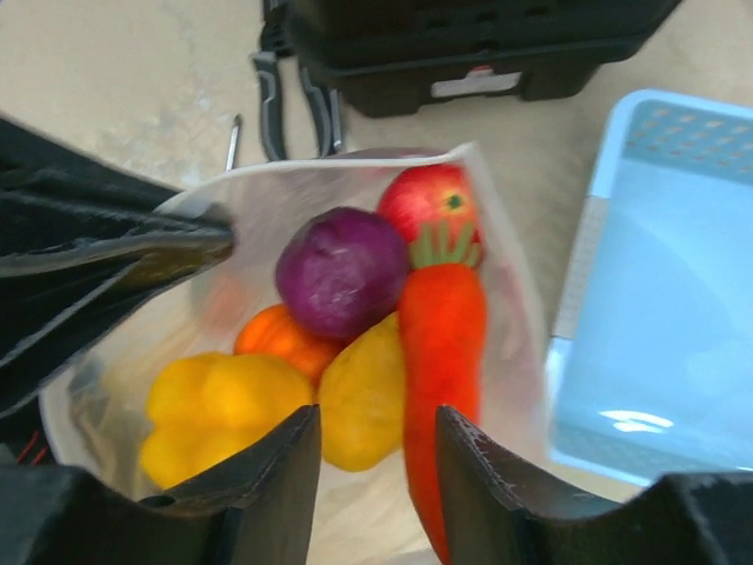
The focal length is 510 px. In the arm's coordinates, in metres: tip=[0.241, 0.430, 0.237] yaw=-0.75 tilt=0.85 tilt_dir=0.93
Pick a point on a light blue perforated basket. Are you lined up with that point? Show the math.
Light blue perforated basket: at (711, 379)
Where the gripper would land, going straight down: (399, 386)
Offset right in the picture ~ 0.202 m
Offset up in the picture ~ -0.006 m
Picture right, in the arm's axes = (cos(yaw), sin(yaw)) = (cos(-0.75), sin(-0.75)) = (0.732, -0.682)
Picture up, in the arm's axes = (-sin(yaw), cos(yaw)) = (0.682, 0.732)
Move = offset right * picture right + offset up * picture up = 0.202 * (0.732, -0.682) + (-0.006) * (0.682, 0.732) = (0.144, -0.142) m
New position = tip + move = (0.241, 0.430) + (0.144, -0.142) = (0.385, 0.288) m
Distance to move = sqrt(0.144**2 + (-0.142)**2) = 0.202 m
Lined up (within 0.02 m)? 0.202 >= 0.02, so no
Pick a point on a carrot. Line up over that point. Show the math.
Carrot: at (454, 359)
Where the gripper would land, going straight down: (399, 386)
Offset right in the picture ~ 0.025 m
Offset up in the picture ~ 0.014 m
Picture right, in the arm's axes = (cos(yaw), sin(yaw)) = (cos(-0.75), sin(-0.75)) = (0.732, -0.682)
Picture up, in the arm's axes = (-sin(yaw), cos(yaw)) = (0.682, 0.732)
Move = offset right * picture right + offset up * picture up = 0.025 * (0.732, -0.682) + 0.014 * (0.682, 0.732) = (0.028, -0.007) m
New position = tip + move = (0.241, 0.430) + (0.028, -0.007) = (0.269, 0.423) m
Distance to move = sqrt(0.028**2 + (-0.007)**2) = 0.029 m
Lined up before moving (within 0.02 m)? 0.029 >= 0.02, so no
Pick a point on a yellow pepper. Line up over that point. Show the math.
Yellow pepper: at (221, 397)
Where the gripper would land, going straight down: (399, 386)
Offset right in the picture ~ -0.074 m
Offset up in the picture ~ -0.002 m
Picture right, in the arm's axes = (cos(yaw), sin(yaw)) = (cos(-0.75), sin(-0.75)) = (0.732, -0.682)
Picture up, in the arm's axes = (-sin(yaw), cos(yaw)) = (0.682, 0.732)
Move = offset right * picture right + offset up * picture up = -0.074 * (0.732, -0.682) + (-0.002) * (0.682, 0.732) = (-0.056, 0.049) m
New position = tip + move = (0.241, 0.430) + (-0.056, 0.049) = (0.185, 0.479) m
Distance to move = sqrt((-0.056)**2 + 0.049**2) = 0.074 m
Lined up before moving (within 0.02 m)? 0.074 >= 0.02, so no
